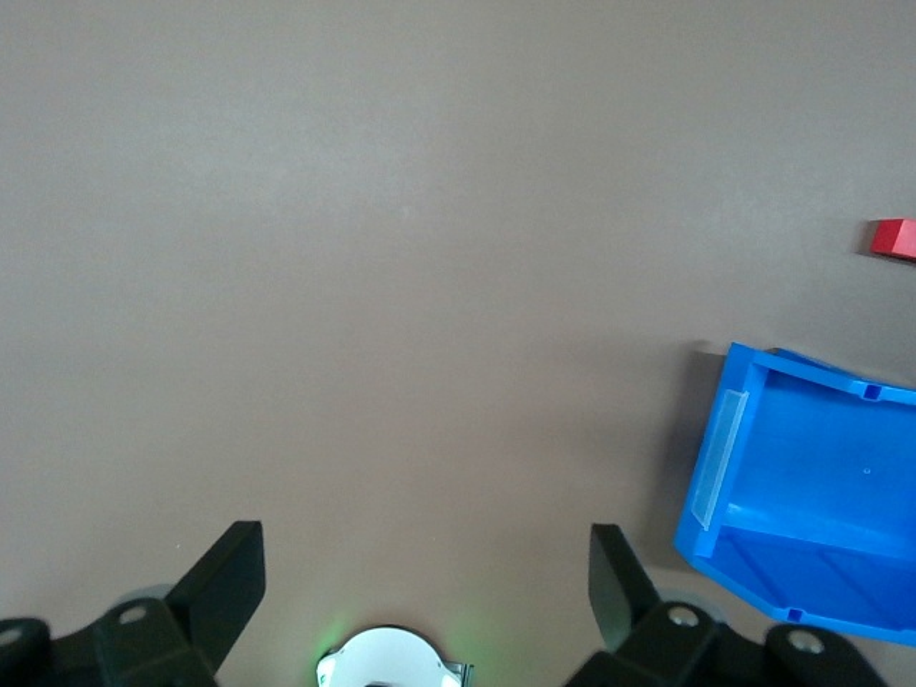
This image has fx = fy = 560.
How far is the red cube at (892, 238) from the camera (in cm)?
59.0
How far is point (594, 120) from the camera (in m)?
0.588
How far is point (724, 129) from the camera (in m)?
0.582
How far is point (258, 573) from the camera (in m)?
0.147
